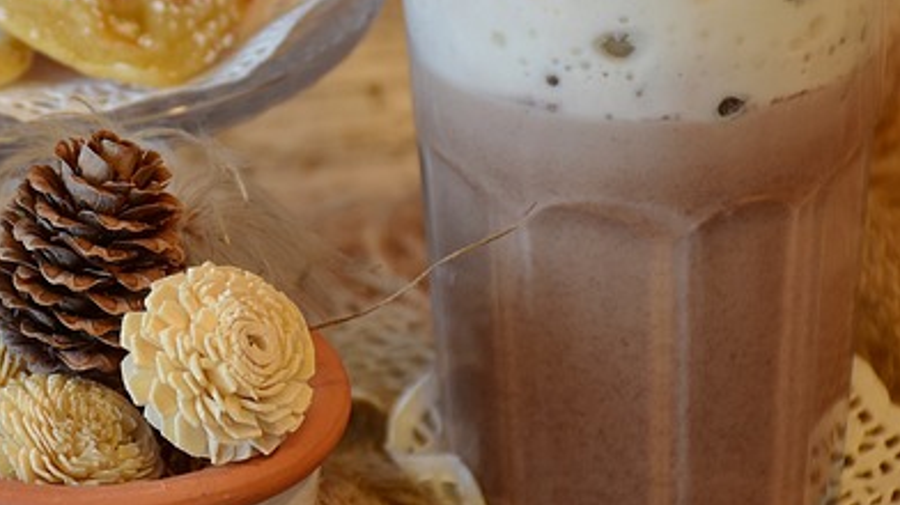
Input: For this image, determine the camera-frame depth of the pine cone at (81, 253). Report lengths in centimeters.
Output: 52.6 cm
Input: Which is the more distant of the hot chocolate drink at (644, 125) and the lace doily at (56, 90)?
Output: the lace doily
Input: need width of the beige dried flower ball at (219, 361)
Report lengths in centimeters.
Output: 3.5 cm
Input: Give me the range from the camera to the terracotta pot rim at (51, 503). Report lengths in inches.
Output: 19.8 in
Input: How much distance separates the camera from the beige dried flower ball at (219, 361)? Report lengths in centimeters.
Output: 51.1 cm
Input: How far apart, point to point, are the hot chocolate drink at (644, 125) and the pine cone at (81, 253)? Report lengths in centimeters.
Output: 10.4 cm
